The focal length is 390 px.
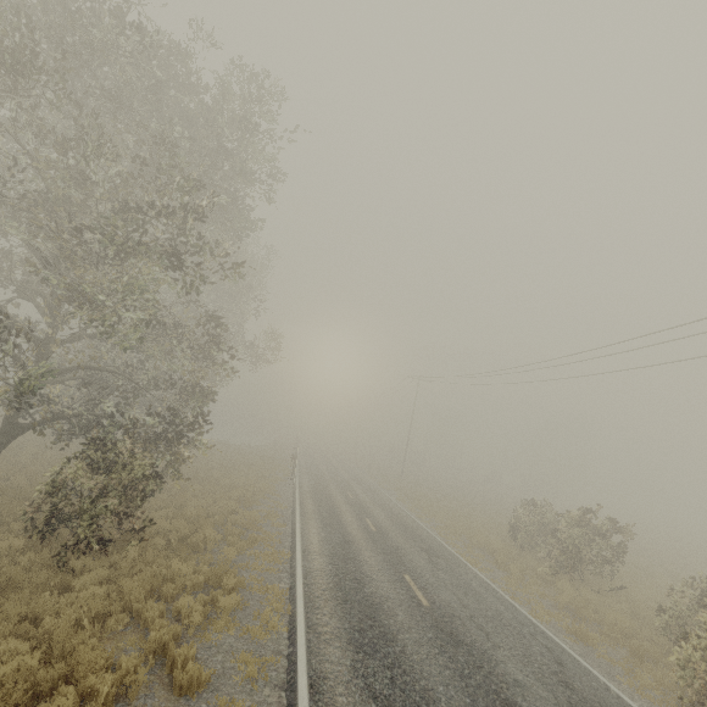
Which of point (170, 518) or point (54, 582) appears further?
point (170, 518)

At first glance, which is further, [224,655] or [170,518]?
[170,518]

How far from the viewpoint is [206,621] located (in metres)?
8.52

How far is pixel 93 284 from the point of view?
400 inches

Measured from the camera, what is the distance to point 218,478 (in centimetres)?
2259

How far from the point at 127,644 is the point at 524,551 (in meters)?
19.0

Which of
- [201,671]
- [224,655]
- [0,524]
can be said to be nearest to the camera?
[201,671]

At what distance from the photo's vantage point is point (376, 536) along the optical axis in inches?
679

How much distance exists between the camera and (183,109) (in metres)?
14.4

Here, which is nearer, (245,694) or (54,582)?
(245,694)

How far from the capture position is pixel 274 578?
11458 mm

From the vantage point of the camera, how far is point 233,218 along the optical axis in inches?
632

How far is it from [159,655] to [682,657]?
11.4 meters

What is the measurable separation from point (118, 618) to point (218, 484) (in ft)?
50.8

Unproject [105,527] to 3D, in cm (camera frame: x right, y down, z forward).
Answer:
(-812, 569, 1258)

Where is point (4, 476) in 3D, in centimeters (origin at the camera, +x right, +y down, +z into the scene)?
(-1468, 515, 1605)

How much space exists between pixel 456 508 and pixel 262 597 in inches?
924

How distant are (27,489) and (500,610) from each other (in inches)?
639

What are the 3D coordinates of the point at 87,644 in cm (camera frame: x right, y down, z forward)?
(-474, 517, 683)

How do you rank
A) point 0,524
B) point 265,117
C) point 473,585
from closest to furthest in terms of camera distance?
point 0,524 → point 473,585 → point 265,117

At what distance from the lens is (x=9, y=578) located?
27.4ft

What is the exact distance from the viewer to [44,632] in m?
6.97
